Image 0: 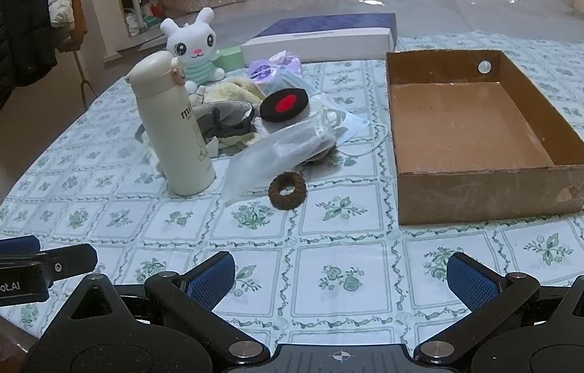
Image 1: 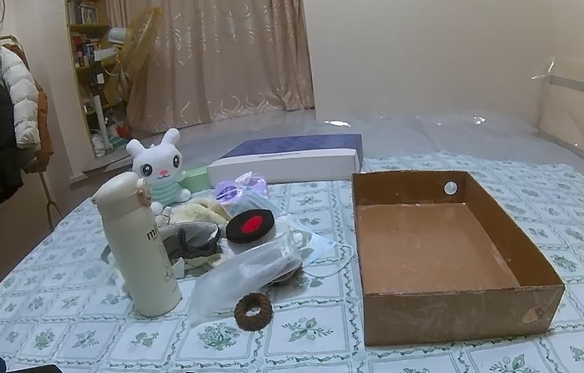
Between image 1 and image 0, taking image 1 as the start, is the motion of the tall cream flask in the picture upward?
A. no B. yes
B
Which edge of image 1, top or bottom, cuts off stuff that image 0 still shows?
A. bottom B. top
A
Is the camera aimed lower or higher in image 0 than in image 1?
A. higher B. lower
B
